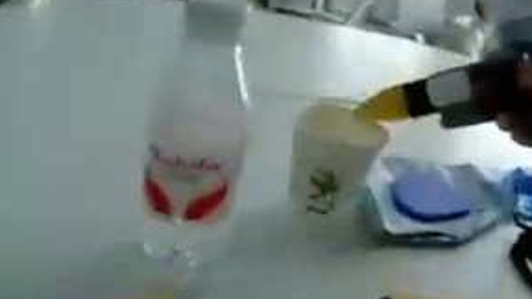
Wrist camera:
**Question:** A bar sliding in from the left side of the image would reach which one last, the bottle @ [198, 143] or the paper cup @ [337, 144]?
**Answer:** the paper cup

**Question:** Would denying that the bottle @ [198, 143] is to the left of the paper cup be a mistake?
**Answer:** yes

